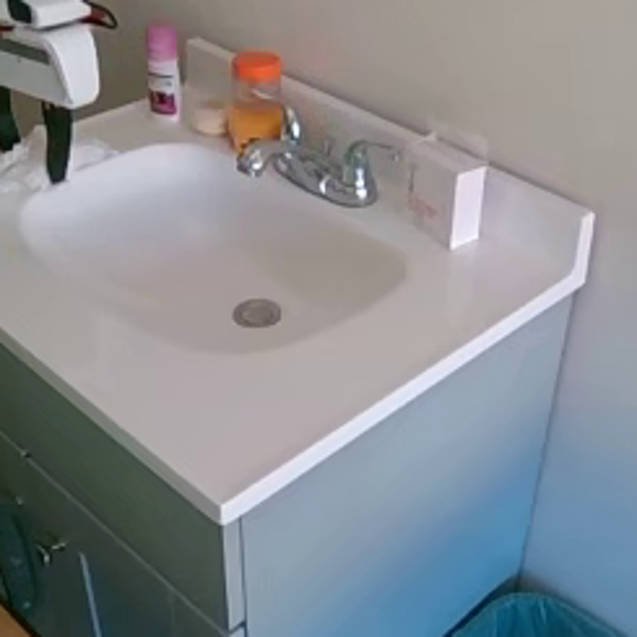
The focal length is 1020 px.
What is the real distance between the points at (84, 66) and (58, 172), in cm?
13.2
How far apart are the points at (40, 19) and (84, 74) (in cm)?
6.6
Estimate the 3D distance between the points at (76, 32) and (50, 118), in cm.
9.8
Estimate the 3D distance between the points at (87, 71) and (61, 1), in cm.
6.8
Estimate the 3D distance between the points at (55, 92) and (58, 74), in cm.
2.6
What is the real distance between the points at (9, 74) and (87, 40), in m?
0.104
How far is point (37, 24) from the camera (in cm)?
94.9
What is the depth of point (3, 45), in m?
1.022
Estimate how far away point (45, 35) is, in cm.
95.9
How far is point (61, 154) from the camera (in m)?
1.059
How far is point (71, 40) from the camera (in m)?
0.973
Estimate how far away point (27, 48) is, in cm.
100.0
